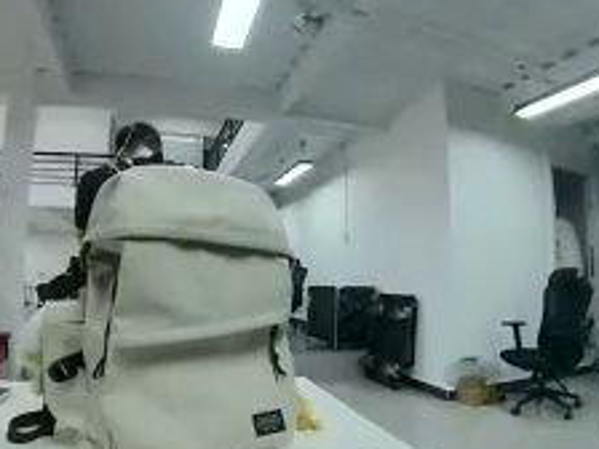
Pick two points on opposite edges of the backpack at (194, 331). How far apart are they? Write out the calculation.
Real size ~ 30.1 cm
Opposite edges: (80, 299), (293, 360)
Size in the image = sqrt((293 - 80)**2 + (360 - 299)**2) = 222 px
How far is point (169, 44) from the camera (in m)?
2.86
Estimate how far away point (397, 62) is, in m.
3.10
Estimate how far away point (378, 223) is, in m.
4.10
